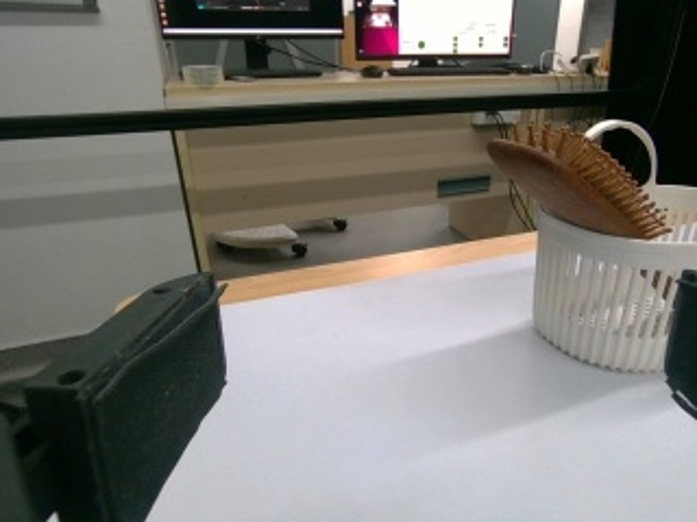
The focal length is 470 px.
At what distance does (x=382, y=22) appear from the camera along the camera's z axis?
167.5 centimetres

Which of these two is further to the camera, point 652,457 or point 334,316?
point 334,316

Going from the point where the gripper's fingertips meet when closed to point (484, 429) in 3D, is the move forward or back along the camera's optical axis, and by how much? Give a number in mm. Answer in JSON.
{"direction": "forward", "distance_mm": 162}

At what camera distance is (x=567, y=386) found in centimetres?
30.4

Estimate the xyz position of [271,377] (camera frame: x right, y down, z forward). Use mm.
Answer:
(-52, 81, 333)

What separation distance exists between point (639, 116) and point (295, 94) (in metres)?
1.020

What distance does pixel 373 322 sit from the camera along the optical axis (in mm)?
390

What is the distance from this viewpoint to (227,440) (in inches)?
11.09

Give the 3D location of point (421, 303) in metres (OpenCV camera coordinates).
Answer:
(0.065, 0.038, 0.417)

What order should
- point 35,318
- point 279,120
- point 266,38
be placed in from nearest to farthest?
point 279,120 < point 35,318 < point 266,38

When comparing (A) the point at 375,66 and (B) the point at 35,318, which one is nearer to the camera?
(B) the point at 35,318

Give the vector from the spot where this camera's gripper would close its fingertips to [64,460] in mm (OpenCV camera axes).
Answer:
(-55, 17, -52)

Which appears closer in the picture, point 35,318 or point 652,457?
point 652,457

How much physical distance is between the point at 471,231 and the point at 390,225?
1.371ft

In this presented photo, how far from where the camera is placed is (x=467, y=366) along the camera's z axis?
330mm

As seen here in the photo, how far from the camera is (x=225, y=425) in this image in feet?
0.960

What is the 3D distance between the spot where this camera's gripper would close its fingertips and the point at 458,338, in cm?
26.5

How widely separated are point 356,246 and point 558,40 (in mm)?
3571

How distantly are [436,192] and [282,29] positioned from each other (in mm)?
768

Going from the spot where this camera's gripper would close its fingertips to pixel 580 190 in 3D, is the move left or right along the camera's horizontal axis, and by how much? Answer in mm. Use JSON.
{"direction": "right", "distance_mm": 108}

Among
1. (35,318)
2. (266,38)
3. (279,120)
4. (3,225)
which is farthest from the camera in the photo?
(266,38)

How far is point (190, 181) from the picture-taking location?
1.383 m

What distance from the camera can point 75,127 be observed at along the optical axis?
3.212 ft

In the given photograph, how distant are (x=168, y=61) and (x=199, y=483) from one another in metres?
1.518

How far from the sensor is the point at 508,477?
241 mm

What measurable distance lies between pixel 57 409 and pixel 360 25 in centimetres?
182.4

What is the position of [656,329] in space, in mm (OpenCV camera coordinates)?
(200, 45, 288)
